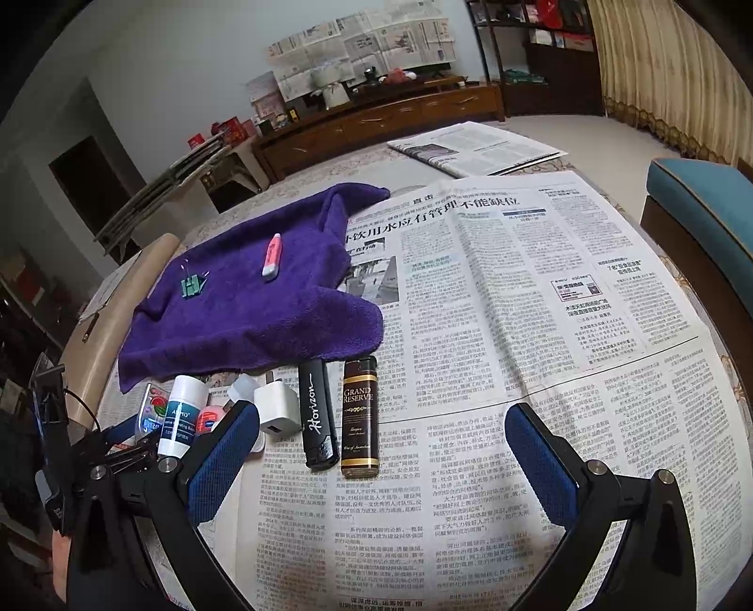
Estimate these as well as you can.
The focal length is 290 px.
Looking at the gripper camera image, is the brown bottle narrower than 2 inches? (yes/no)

yes

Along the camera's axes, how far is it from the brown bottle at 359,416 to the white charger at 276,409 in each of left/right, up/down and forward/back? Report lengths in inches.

left 2.1 inches, up 0.0 inches, forward 0.1 inches

